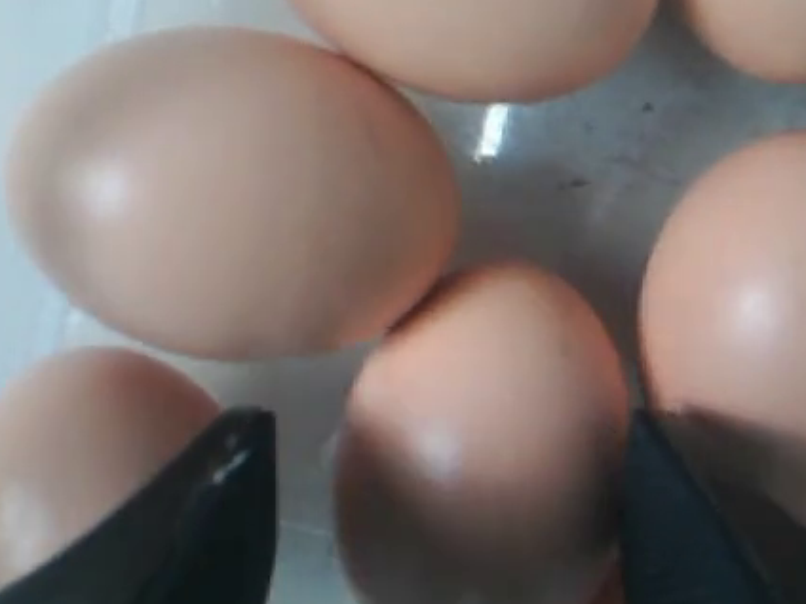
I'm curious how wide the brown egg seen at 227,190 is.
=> 5.3 centimetres.
